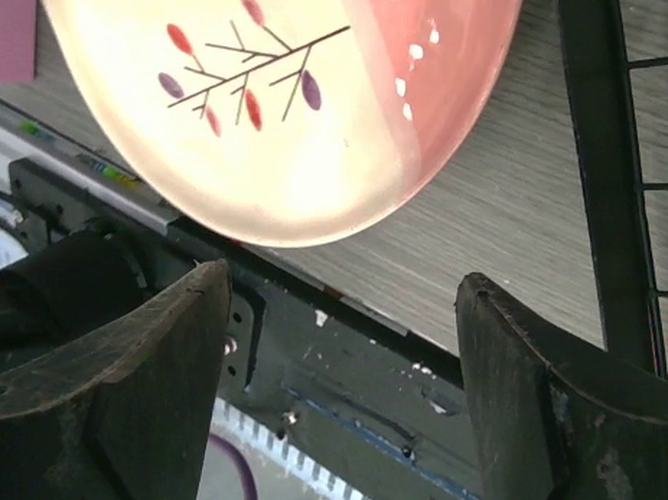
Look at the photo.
Out of the spot at <463, 251> and the spot at <251, 107>, which one is the farther away? Tell me briefly. The spot at <463, 251>, I'd say.
Depth reading at the spot at <78, 186>? Answer in a sentence. The spot at <78, 186> sits about 0.378 m away.
Which of the spot at <270, 438> or the spot at <525, 159> is the shorter distance from the camera? Answer in a sentence. The spot at <525, 159> is closer.
What distance separates the spot at <309, 372> from the camera? Tell me briefly. Close to 0.331 m.
What's the depth of the spot at <155, 277> in this frame? Answer in a sentence. I'd estimate 0.356 m.
Work out how far the spot at <155, 277> is from the spot at <251, 107>. Answer in a sentence. The distance is about 0.173 m.
